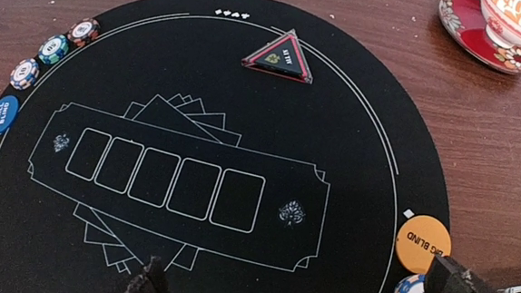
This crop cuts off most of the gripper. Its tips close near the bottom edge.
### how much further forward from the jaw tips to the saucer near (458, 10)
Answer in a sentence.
The remaining forward travel before the fingers are even with the saucer near (458, 10) is 35 cm.

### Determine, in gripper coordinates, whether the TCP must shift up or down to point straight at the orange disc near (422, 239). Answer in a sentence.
To aim directly at the orange disc near (422, 239), the end effector must shift, in its own frame, down.

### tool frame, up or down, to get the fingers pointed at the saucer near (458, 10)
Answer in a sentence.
For pointing at the saucer near (458, 10), the required vertical shift in the gripper's frame is up.

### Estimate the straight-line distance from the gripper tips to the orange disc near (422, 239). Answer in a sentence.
The distance from the fingertips to the orange disc near (422, 239) is 16 cm.

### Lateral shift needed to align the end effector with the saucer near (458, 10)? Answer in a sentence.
The off-center distance of the saucer near (458, 10) from the gripper centerline is 23 cm right.

